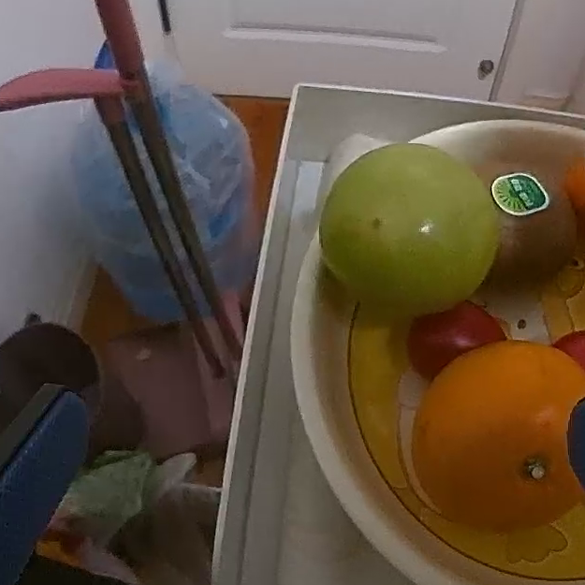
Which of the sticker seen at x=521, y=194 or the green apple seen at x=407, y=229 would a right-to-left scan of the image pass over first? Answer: The sticker
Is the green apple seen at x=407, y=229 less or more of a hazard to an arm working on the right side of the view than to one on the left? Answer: More
